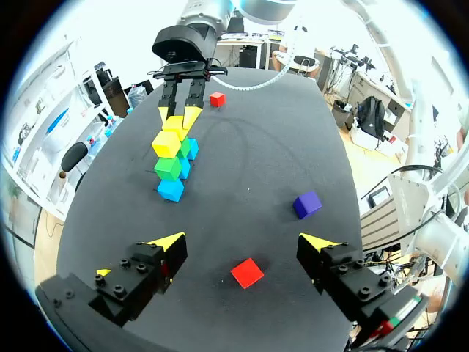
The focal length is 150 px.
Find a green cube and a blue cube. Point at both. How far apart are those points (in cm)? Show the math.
Green cube: pixel (168, 169), depth ≈ 20.8 cm
Blue cube: pixel (170, 190), depth ≈ 22.1 cm
Offset in the image plane ≈ 3.2 cm
Depth offset = 22.1 - 20.8 = 1.3 cm
Total distance = sqrt(offset in the image plane^2 + depth offset^2) = sqrt(3.2^2 + 1.3^2) = 3.5 cm
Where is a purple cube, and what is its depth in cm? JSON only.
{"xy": [306, 204], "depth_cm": 21.1}
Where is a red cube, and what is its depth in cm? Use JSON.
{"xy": [217, 98], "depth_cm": 37.0}
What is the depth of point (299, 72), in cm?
163.0
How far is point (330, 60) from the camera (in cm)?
163.4
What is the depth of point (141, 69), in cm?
159.7
